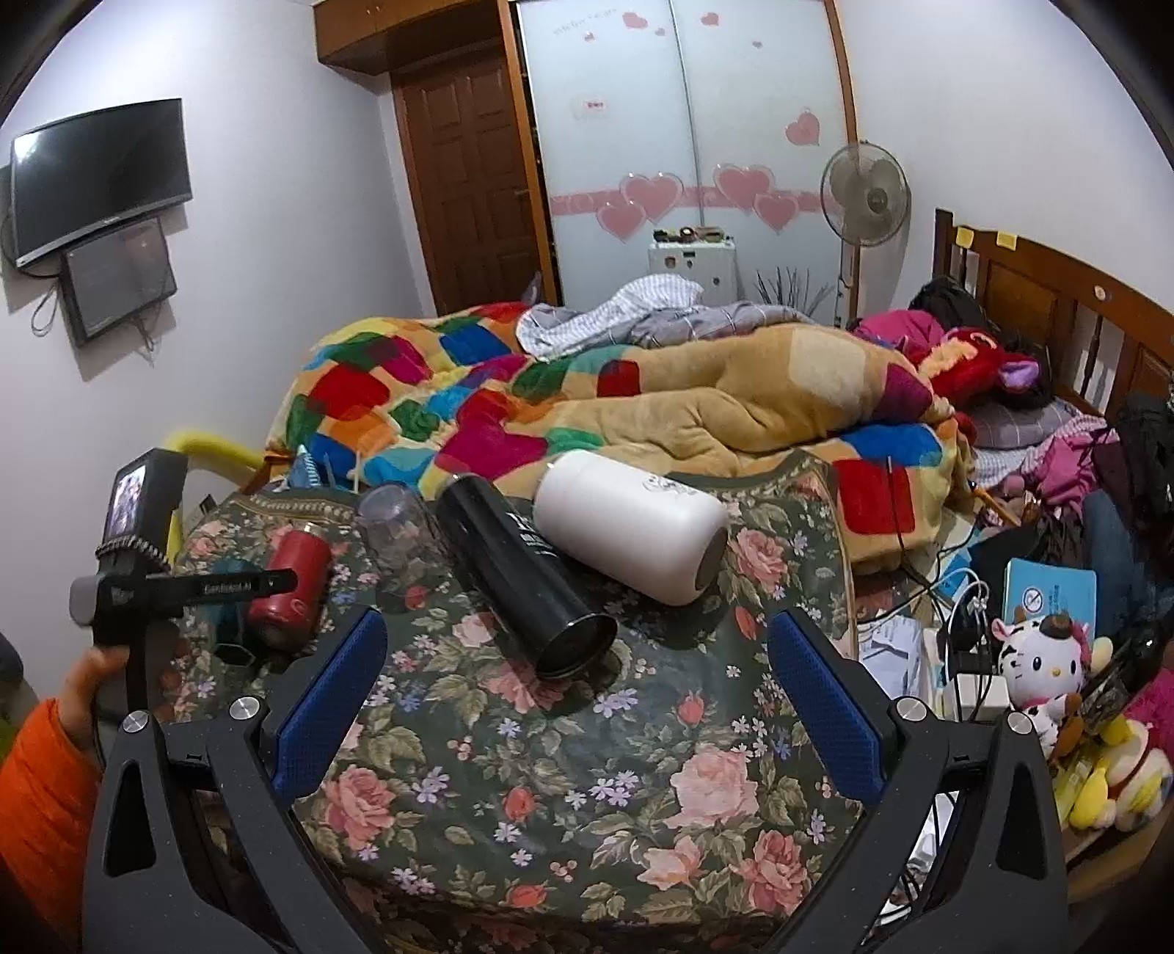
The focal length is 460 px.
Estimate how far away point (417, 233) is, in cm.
252.9
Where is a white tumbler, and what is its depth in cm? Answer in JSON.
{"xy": [650, 531], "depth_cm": 29.4}
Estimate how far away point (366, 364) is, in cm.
87.5
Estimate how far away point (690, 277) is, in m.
1.65
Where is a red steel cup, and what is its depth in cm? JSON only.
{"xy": [283, 617], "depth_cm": 31.7}
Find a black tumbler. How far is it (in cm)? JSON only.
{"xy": [527, 584], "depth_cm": 29.3}
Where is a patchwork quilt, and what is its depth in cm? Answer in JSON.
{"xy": [393, 398], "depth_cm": 85.4}
